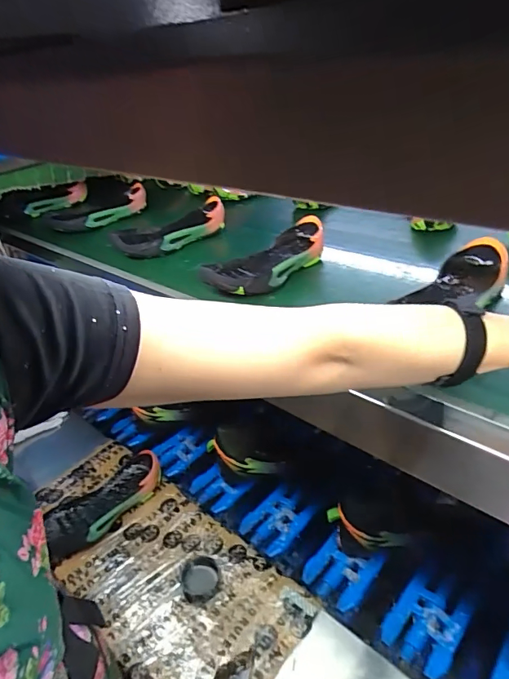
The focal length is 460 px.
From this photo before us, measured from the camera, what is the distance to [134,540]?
79.2cm

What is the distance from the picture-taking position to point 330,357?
0.359 meters

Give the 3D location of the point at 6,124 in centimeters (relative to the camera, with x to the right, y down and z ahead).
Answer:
(-25.7, -22.3, 47.7)

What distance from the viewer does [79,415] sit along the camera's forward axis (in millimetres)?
1101

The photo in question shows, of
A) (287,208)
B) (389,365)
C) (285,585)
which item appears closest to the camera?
(389,365)

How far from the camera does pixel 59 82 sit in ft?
1.374

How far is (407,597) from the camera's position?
70.0 centimetres

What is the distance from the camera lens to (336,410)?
1.748 feet

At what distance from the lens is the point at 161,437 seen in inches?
41.35

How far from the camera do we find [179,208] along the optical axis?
126.4cm

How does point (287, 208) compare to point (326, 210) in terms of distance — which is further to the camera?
point (287, 208)

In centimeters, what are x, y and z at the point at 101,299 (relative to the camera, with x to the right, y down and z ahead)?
(-9.1, -2.4, 27.4)

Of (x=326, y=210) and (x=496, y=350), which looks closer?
(x=496, y=350)

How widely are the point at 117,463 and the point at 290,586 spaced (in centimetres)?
43.6

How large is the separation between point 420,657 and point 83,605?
46.4 cm

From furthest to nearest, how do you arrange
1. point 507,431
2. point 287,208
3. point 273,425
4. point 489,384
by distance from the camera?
point 287,208
point 273,425
point 489,384
point 507,431

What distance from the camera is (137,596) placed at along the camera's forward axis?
2.322ft

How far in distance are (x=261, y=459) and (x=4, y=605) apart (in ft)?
2.150

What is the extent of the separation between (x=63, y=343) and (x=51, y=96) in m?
0.301

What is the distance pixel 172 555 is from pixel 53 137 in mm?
637

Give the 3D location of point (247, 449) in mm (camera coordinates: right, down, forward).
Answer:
(-13, 208, 875)

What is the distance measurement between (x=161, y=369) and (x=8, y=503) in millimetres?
118

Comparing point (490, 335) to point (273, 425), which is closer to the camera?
point (490, 335)
